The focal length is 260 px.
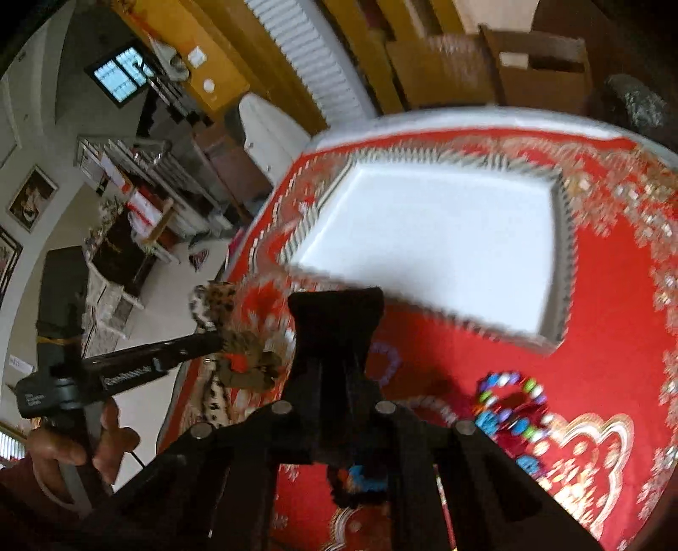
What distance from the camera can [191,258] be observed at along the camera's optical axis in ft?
7.325

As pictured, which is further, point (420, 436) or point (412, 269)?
point (412, 269)

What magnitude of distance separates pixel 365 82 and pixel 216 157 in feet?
2.519

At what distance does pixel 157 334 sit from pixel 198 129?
8.389 feet

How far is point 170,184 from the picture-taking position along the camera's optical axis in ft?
6.126

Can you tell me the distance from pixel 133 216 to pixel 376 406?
2881 mm

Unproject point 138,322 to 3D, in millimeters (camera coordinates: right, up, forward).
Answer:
(-2093, -360, 2305)

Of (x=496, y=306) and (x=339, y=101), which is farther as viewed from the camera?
(x=339, y=101)

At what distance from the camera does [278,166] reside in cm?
90.1

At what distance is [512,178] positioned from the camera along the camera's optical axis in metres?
0.248

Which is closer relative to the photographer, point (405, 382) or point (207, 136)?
point (405, 382)

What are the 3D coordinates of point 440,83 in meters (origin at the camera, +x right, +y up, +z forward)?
(0.393, 0.717, 0.623)

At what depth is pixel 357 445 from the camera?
67 mm

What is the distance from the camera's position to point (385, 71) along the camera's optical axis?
2.318ft

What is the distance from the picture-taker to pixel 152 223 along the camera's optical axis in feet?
6.717

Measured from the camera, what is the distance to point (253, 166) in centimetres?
95.8

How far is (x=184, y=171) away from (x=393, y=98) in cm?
184.6
